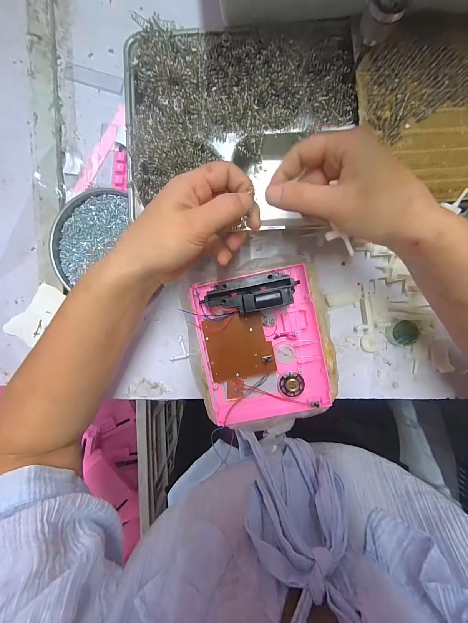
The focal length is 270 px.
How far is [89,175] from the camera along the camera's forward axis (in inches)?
13.39

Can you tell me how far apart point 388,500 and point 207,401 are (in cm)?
19.4

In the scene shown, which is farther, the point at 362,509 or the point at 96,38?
the point at 96,38

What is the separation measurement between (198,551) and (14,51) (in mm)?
572

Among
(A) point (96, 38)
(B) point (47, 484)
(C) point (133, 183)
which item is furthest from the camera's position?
(A) point (96, 38)

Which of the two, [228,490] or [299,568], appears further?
[228,490]

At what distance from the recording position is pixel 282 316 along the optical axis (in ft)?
1.020

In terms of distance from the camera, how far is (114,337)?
24.4cm

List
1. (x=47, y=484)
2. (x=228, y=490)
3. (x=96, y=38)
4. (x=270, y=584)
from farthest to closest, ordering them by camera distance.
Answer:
(x=96, y=38) > (x=228, y=490) > (x=47, y=484) > (x=270, y=584)

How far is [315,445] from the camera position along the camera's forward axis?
1.003 ft

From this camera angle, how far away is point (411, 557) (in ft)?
0.641

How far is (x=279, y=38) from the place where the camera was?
283mm

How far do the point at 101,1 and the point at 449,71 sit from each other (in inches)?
16.23

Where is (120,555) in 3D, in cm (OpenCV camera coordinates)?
(-10.2, 22.0, 24.3)

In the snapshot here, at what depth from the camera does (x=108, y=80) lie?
0.336 metres

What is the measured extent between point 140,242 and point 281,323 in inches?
7.01

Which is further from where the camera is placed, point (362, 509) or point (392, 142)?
point (392, 142)

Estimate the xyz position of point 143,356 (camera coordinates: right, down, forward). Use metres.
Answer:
(-0.120, 0.060, 0.355)

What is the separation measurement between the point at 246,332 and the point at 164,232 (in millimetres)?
148

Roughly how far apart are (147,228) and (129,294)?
5.6 cm

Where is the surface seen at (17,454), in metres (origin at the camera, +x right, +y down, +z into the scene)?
(-0.185, 0.123, 0.230)

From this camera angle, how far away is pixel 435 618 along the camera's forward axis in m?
0.162

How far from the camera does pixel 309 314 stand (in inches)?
12.07
